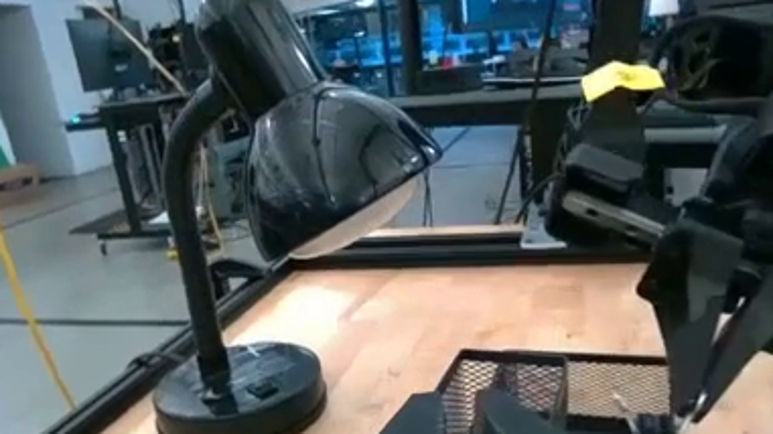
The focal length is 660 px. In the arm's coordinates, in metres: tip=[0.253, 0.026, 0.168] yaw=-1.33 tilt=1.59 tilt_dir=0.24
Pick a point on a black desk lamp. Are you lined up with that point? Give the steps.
Black desk lamp: pixel (341, 151)
Going straight down, the gripper lands: below the image
Error right in the image ≈ -0.036 m
Error up in the image ≈ 0.262 m
Image right, in the arm's axes = (cos(yaw), sin(yaw)) = (cos(-1.33), sin(-1.33)) = (0.238, -0.971)
Image up, in the arm's axes = (-sin(yaw), cos(yaw)) = (0.971, 0.238)
Move = error right × image right + error up × image up = -0.036 × (0.238, -0.971) + 0.262 × (0.971, 0.238) = (0.246, 0.097) m
Target = tip + move = (0.253, 0.026) + (0.246, 0.097) = (0.499, 0.123) m
Distance to move = √(0.246² + 0.097²) = 0.264 m
Lined up (within 0.02 m)? 0.264 ≥ 0.02, so no
